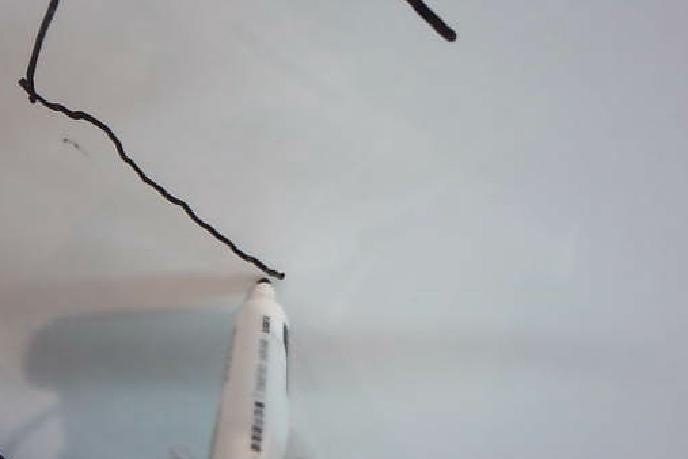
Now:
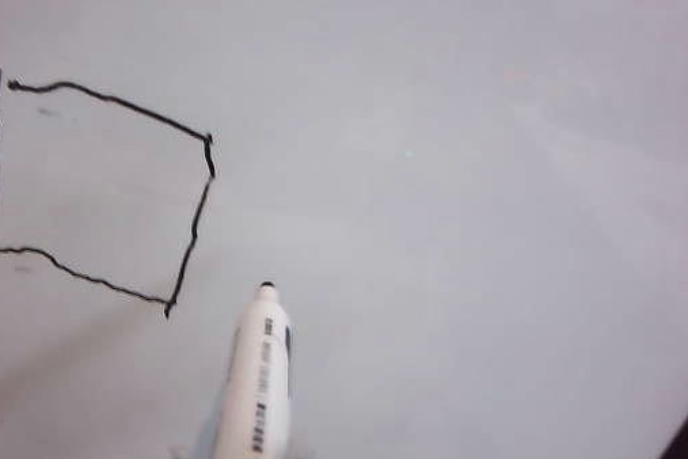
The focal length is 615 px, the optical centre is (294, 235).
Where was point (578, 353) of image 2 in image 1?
out of view
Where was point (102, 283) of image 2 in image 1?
[180, 205]
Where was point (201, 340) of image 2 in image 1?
[301, 338]
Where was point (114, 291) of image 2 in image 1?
[195, 222]
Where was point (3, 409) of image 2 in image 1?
[13, 307]
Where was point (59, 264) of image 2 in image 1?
[125, 154]
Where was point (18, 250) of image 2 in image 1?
[71, 112]
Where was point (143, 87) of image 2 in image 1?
out of view
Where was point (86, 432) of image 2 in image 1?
[108, 377]
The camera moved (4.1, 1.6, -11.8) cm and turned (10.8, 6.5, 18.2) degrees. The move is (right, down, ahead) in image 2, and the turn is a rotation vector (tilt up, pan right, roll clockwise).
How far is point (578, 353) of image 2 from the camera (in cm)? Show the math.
Match in image 1: out of view, so can't triangulate
Depth by eye ~ 25.9 cm
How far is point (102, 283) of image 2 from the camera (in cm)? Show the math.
Match in image 1: (180, 205)
Lens distortion: small
Without the rotation = (180, 205) rotated by (-10.8, -6.5, -18.2) degrees = (120, 371)
Shift in y = 371 - 283 = 88 px
Pixels from centre = 371 - 235 = 136 px
Depth = (focal length * move down - pixels from centre * move ahead) / shift = (615 * 1.6 - 136 * (-11.8)) / 88 = (984 - (-1604.8)) / 88 = 2588.8 / 88 = 29.4 cm
